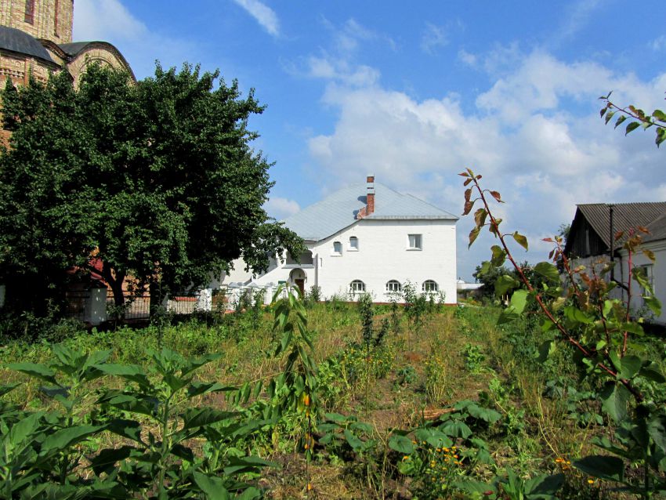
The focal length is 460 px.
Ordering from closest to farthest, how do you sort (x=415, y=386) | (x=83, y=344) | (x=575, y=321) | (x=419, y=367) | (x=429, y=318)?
(x=575, y=321) < (x=415, y=386) < (x=419, y=367) < (x=83, y=344) < (x=429, y=318)

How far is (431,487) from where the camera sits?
294cm

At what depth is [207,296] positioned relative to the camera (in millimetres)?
20594

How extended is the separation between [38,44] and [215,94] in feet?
37.1

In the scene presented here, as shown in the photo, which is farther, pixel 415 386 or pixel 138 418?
pixel 415 386

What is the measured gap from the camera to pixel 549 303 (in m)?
1.95

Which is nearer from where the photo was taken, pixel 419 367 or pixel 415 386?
pixel 415 386

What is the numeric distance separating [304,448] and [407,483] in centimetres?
93

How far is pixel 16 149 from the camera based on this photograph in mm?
13312

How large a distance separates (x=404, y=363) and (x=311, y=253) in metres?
25.2

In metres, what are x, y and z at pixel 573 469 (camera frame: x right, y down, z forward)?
(1.67, 1.51, 3.17)

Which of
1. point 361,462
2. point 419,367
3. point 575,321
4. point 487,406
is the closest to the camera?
point 575,321

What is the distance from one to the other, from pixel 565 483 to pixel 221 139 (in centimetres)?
1249

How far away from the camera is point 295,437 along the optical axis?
398 centimetres

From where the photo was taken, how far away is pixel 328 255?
31.8m

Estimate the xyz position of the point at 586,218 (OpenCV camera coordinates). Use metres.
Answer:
(13.90, -1.74, 25.14)

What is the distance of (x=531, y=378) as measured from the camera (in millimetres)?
5719

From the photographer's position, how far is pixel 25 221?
1184 cm

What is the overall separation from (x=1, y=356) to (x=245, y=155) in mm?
11159

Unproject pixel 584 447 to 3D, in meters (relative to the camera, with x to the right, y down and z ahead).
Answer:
(2.09, 1.64, 3.81)

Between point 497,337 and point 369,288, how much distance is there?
21.3 meters

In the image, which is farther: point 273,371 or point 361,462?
point 273,371

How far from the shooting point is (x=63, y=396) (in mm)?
1926
